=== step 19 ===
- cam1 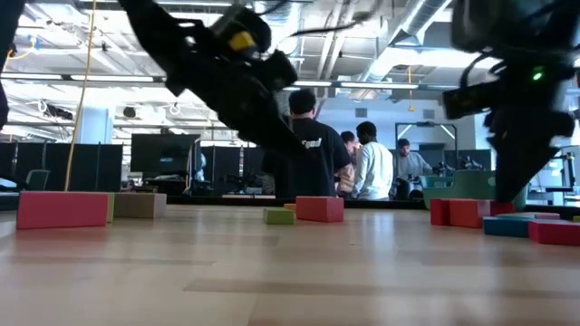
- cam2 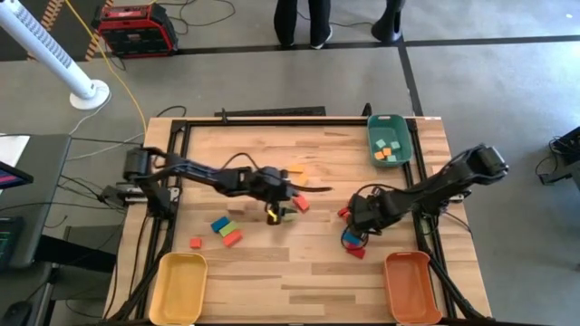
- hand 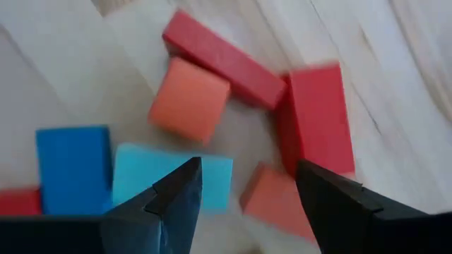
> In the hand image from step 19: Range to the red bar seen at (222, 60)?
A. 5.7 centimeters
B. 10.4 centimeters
B
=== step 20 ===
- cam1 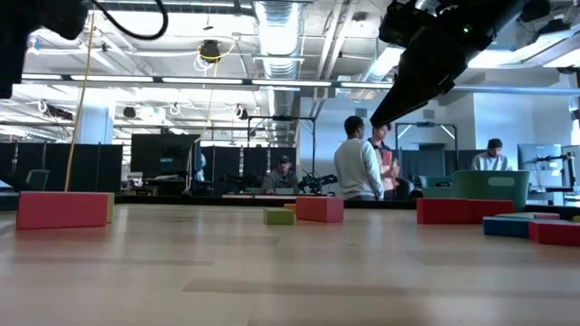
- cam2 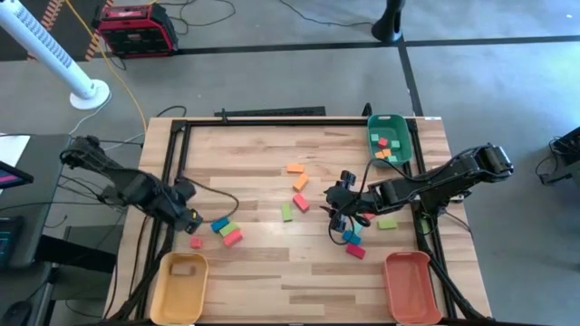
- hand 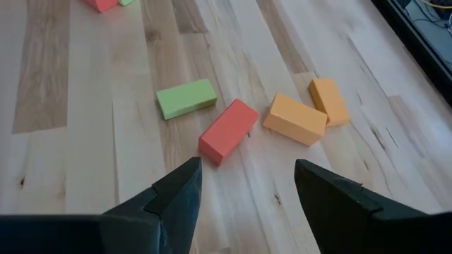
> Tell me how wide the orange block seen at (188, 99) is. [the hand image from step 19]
2.9 centimeters
